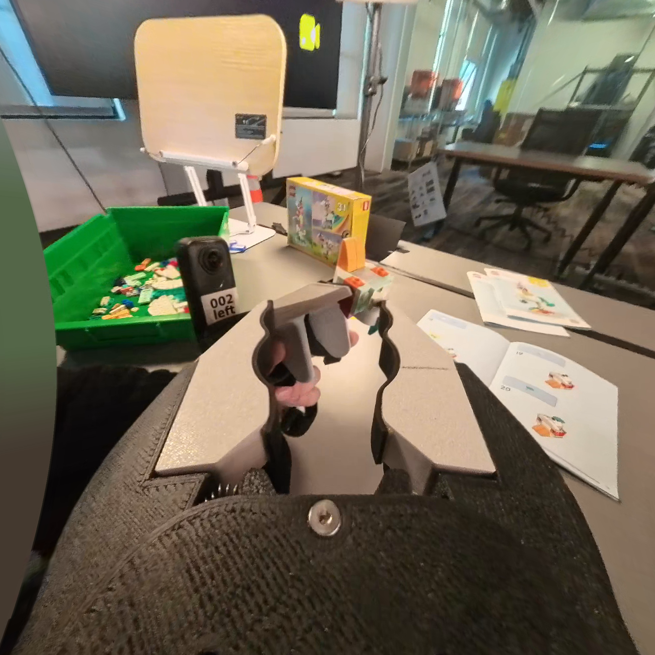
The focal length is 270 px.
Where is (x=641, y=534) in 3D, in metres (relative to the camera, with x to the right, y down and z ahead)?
(0.259, 0.170, 0.227)

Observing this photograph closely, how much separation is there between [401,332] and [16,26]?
3145 mm

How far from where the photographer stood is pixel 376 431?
75 mm

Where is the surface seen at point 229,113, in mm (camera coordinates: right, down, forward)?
(-190, -413, 529)

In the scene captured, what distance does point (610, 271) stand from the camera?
2.182 meters

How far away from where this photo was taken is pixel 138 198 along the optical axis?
2.539 meters

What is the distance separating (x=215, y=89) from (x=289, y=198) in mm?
232

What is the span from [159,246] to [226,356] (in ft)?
1.858

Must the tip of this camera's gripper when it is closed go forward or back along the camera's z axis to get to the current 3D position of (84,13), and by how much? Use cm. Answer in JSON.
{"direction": "forward", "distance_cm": 82.1}

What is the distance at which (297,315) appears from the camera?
0.533 ft

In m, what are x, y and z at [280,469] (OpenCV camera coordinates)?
(-0.042, 0.128, 0.248)

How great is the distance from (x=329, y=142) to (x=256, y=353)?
16.591 feet

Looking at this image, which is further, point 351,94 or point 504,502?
point 351,94

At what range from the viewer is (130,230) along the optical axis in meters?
0.522

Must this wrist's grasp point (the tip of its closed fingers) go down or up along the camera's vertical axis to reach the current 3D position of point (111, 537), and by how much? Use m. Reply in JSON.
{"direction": "down", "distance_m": 0.053}

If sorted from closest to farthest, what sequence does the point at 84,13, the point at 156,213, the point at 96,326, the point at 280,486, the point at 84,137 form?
the point at 280,486
the point at 96,326
the point at 156,213
the point at 84,13
the point at 84,137

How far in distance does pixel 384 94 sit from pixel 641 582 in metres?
5.757

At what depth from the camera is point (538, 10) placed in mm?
3989

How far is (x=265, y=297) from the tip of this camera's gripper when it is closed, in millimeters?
343

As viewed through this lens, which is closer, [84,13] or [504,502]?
[504,502]

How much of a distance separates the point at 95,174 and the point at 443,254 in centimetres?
289.0

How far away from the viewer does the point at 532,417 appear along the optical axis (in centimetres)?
30.1

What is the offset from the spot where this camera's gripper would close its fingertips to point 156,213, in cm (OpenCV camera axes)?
(-31.9, -19.9, 36.1)

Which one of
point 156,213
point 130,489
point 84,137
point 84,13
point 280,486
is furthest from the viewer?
point 84,137

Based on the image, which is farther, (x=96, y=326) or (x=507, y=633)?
(x=96, y=326)

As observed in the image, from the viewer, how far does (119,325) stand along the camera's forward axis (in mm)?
328

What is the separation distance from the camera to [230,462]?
6.4 centimetres
